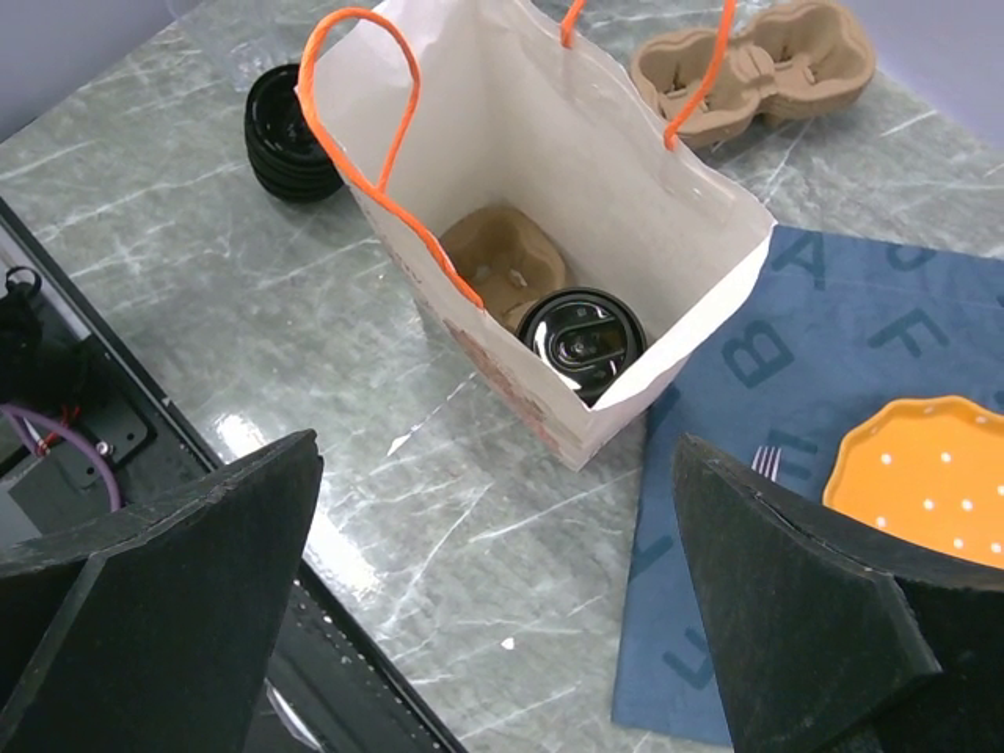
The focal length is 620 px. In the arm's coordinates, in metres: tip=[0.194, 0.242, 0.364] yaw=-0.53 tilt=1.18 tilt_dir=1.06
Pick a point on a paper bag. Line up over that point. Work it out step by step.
Paper bag: pixel (527, 121)
Spot straight below the gripper: (527, 533)
Gap right in the picture: about 0.005 m
Gap up in the picture: about 0.241 m
Picture right, in the arm's axes = (cos(yaw), sin(yaw)) = (cos(-0.53), sin(-0.53)) = (0.863, -0.506)
Picture up, in the arm's axes = (-sin(yaw), cos(yaw)) = (0.506, 0.863)
Move = gap right * picture right + gap up * picture up = 0.005 * (0.863, -0.506) + 0.241 * (0.506, 0.863) = (0.126, 0.205) m
New position = tip + move = (0.194, 0.242) + (0.126, 0.205) = (0.320, 0.447) m
Distance to move = sqrt(0.126^2 + 0.205^2) = 0.241 m
Lined up before the move (within 0.02 m)? 0.241 >= 0.02, so no
